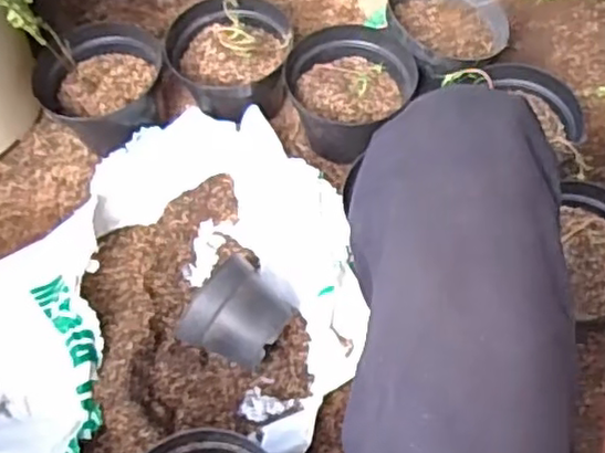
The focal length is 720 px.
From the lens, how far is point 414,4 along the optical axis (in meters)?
1.01

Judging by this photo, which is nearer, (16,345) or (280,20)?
(16,345)

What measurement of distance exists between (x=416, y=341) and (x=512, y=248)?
77mm

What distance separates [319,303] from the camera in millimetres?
893

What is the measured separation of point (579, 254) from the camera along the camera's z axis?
0.84m

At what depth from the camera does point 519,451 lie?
39.1cm

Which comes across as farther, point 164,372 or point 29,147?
point 29,147

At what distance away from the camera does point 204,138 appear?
0.97m

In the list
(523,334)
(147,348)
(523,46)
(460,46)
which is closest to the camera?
(523,334)

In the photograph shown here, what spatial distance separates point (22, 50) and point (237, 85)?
274 mm

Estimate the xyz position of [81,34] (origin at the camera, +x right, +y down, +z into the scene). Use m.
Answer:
(-0.339, -0.295, 1.125)

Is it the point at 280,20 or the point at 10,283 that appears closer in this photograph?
the point at 10,283

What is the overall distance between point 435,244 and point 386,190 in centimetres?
5.2

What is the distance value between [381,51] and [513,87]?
18.2 cm

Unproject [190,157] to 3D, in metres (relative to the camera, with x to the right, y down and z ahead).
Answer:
(-0.149, -0.092, 0.972)

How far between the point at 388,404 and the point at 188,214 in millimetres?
581

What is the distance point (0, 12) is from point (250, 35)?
0.30 meters

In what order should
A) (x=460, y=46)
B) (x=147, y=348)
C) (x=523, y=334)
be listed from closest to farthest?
(x=523, y=334)
(x=147, y=348)
(x=460, y=46)

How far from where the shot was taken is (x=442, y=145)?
415 mm

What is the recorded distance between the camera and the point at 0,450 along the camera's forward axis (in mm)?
751

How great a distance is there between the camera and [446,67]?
946 millimetres

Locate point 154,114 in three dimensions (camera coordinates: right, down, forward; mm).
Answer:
(-200, -152, 984)

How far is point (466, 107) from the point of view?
42.0 cm
